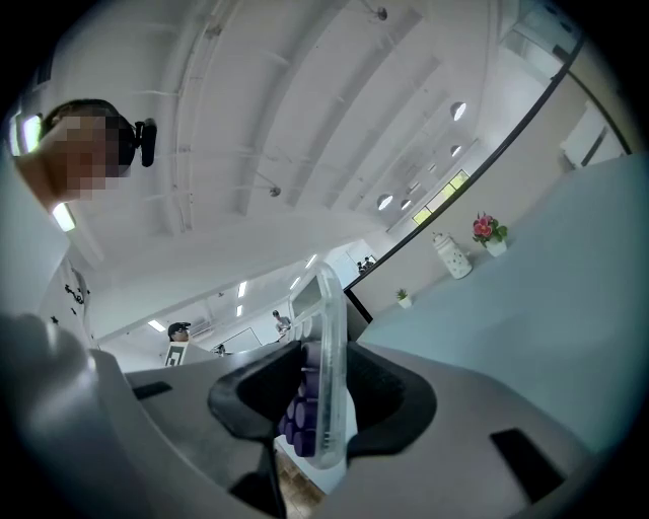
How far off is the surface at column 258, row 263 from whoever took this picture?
approximately 8.8 feet
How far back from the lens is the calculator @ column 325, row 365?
approximately 0.3 feet
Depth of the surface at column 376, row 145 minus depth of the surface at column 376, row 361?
approximately 10.4 feet
